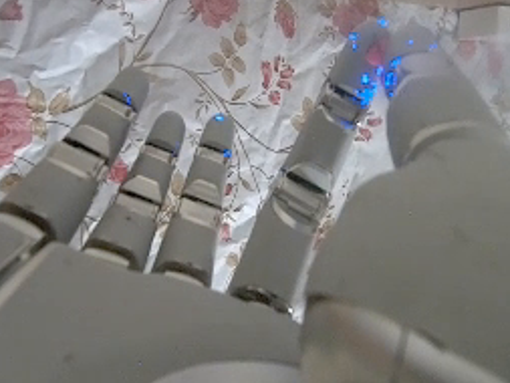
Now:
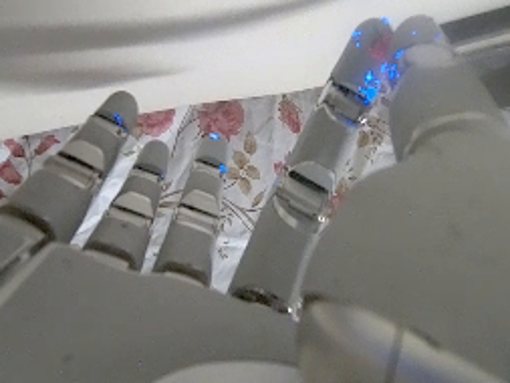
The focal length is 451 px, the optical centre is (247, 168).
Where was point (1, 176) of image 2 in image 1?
out of view
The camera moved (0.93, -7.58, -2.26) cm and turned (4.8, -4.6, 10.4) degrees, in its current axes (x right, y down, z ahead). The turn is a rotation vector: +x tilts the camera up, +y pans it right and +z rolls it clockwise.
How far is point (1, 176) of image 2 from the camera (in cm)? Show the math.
Same point in image 1: out of view, so can't triangulate
Depth: about 46.1 cm
